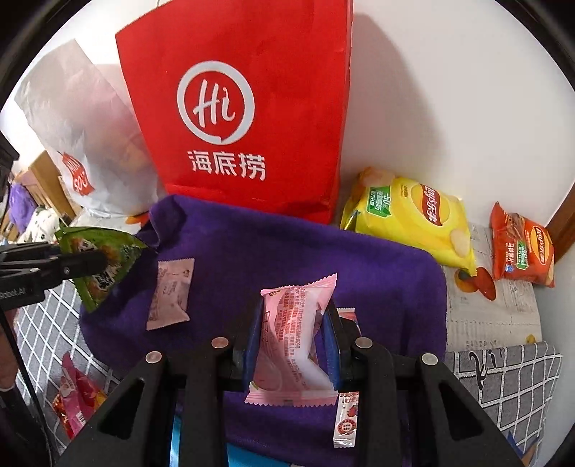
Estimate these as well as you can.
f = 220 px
For this image, is the small pale pink packet at column 171, row 291 less than 30 centimeters away from the camera? Answer yes or no.
Answer:
yes
For this image, is the surface at column 235, row 244 less than 50 centimeters away from the camera? Answer yes or no.
Answer:
yes
For this image, is the yellow chips bag at column 413, row 219 less than 15 centimeters away from the camera? Answer yes or no.
Answer:
no
For this image, is the slim red-and-white stick packet at column 347, row 413 less than 6 centimeters away from the camera? Answer yes or no.
Answer:
no
For this image, is the red paper bag at column 244, row 108 less than 22 centimeters away from the camera? Answer yes or no.
Answer:
yes
For this image, is the pink snack packet at column 291, row 334 less than 6 centimeters away from the camera? Answer yes or no.
Answer:
no
